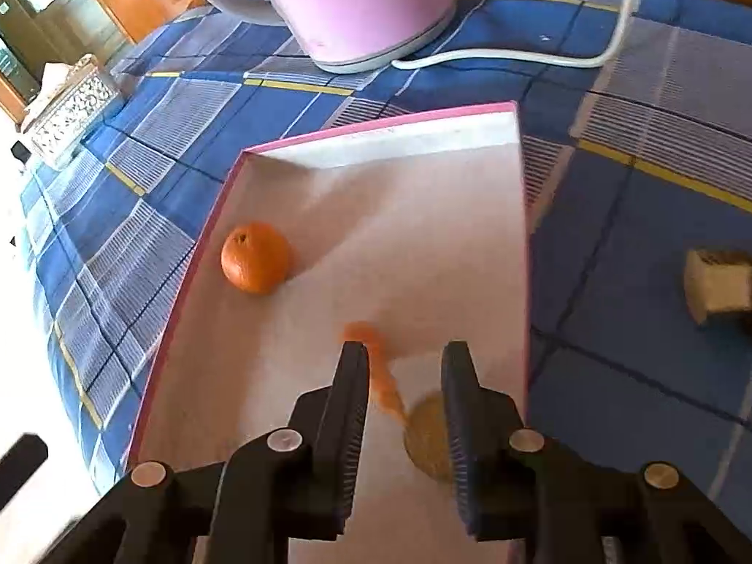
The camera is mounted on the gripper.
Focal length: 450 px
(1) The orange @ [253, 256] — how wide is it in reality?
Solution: I'd estimate 0.038 m.
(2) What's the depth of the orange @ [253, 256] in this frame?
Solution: Roughly 0.229 m.
